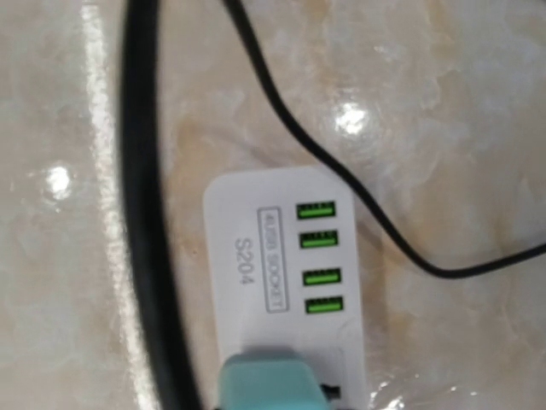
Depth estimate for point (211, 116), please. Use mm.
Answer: 166mm
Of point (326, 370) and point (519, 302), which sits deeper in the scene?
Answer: Point (519, 302)
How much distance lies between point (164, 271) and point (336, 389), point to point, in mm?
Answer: 79mm
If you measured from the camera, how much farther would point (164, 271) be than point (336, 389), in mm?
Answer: 29mm
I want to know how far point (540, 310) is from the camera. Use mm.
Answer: 170mm
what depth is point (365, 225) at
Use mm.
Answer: 168mm
